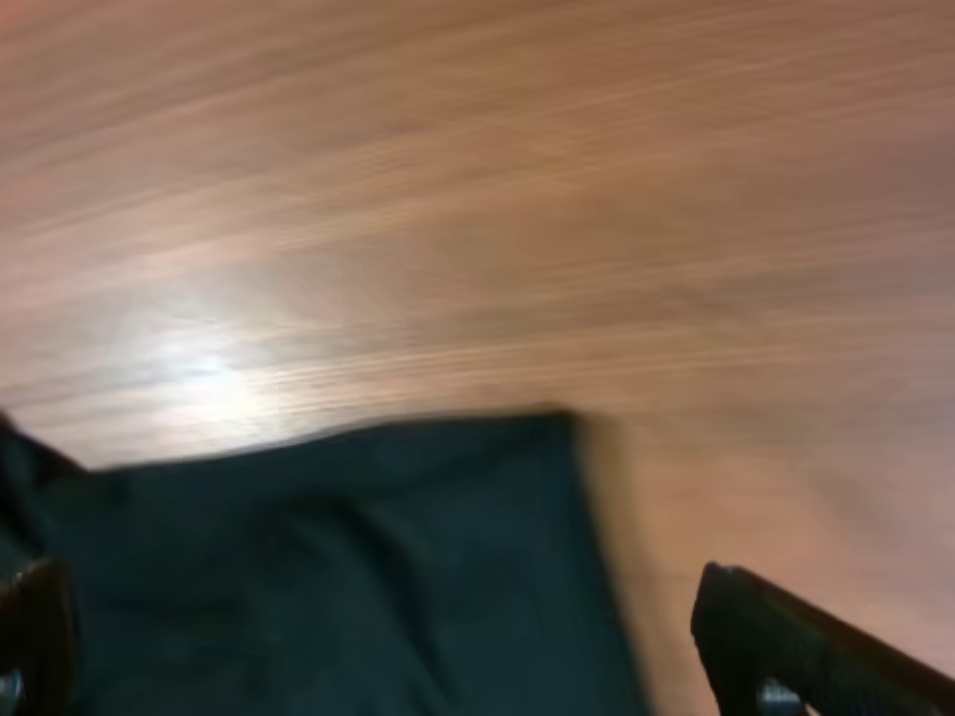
Prompt: What's the remaining forward stroke to the dark fabric at (355, 573)?
Response: 13.5 cm

Prompt: Determine the left-right offset of the dark fabric at (355, 573) from the fingertips.
Response: left 1.9 cm

